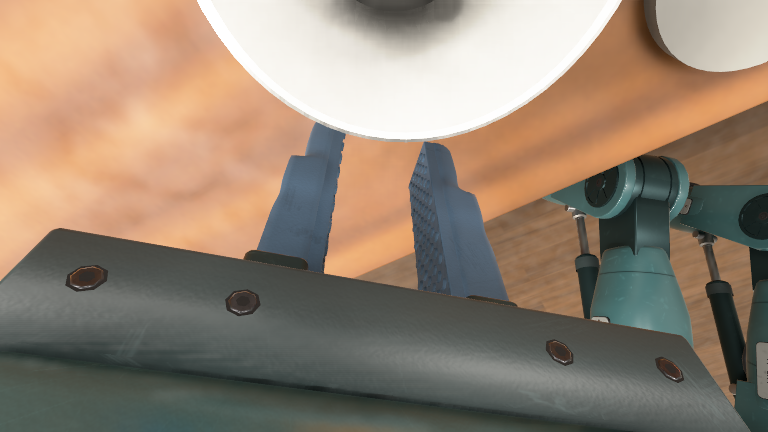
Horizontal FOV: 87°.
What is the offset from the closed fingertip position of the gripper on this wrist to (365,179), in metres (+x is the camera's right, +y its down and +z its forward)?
(-0.007, 0.006, 0.037)

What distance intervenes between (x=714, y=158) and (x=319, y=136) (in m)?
1.317

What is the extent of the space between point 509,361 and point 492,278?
3.5 centimetres

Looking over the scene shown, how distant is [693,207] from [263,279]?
0.905 metres

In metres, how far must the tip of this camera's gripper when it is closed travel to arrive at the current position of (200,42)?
0.078

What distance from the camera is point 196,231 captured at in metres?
0.207

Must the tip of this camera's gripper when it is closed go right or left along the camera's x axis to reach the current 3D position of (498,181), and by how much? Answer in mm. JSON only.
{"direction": "right", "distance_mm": 55}

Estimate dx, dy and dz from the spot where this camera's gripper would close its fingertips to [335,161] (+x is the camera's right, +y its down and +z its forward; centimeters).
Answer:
(-1.2, 0.6, -3.1)

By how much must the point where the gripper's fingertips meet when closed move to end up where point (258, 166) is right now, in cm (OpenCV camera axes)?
(-5.5, 0.0, 3.3)

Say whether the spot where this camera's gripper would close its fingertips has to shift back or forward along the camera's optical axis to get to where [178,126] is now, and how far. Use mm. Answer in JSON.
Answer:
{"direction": "forward", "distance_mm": 21}

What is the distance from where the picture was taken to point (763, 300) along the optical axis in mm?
613

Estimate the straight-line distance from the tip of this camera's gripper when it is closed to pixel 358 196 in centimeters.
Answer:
4.6

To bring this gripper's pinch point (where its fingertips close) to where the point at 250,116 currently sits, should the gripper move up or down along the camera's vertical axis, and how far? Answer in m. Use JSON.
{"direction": "up", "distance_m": 0.019}

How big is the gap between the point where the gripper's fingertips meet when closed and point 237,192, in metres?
0.080

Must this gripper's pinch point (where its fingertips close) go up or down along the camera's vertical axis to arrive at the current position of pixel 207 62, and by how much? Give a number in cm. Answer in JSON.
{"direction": "up", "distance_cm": 3.6}

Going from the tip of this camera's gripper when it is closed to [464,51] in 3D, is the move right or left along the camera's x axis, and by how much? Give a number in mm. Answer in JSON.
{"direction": "right", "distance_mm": 21}

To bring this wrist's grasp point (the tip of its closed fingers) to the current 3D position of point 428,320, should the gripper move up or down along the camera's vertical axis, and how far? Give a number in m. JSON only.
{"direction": "down", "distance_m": 0.039}

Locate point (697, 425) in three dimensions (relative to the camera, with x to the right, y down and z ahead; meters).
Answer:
(0.048, 0.032, 0.062)

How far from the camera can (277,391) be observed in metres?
0.050

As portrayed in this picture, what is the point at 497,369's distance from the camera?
61 millimetres
